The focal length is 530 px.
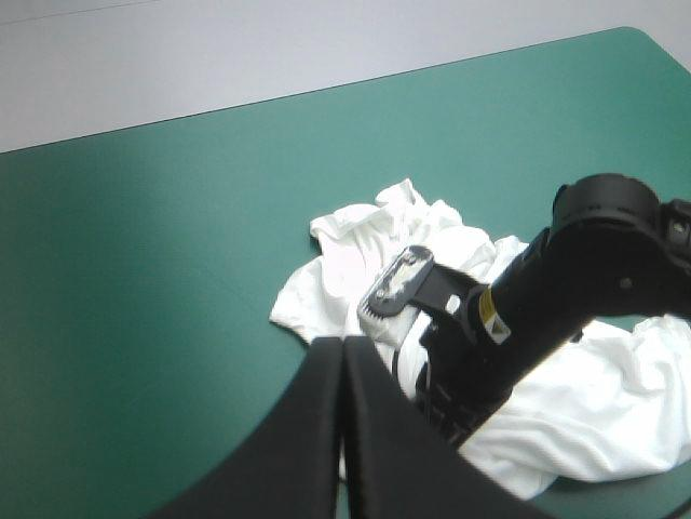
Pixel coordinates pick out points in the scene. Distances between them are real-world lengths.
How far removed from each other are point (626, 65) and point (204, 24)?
0.650 m

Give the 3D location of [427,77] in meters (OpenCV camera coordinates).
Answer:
(0.125, -0.226, 0.776)

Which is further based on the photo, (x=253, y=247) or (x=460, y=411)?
(x=253, y=247)

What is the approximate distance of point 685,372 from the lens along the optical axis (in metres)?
0.530

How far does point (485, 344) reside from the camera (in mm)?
342

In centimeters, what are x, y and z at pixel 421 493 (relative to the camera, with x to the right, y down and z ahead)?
(0.9, 3.0, 6.3)

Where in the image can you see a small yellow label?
[490, 320]

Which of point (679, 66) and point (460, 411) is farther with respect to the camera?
point (679, 66)

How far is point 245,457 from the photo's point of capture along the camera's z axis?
0.235ft

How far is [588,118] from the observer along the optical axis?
2.437 ft

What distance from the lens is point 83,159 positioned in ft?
2.134

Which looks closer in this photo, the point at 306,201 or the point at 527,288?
the point at 527,288

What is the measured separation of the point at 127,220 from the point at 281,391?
0.266 metres

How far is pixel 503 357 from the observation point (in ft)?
1.108

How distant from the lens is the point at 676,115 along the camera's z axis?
75.6 cm

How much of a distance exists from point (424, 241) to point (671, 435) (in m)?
0.289

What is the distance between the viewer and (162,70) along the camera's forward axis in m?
0.769

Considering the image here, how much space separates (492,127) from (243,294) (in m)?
0.406
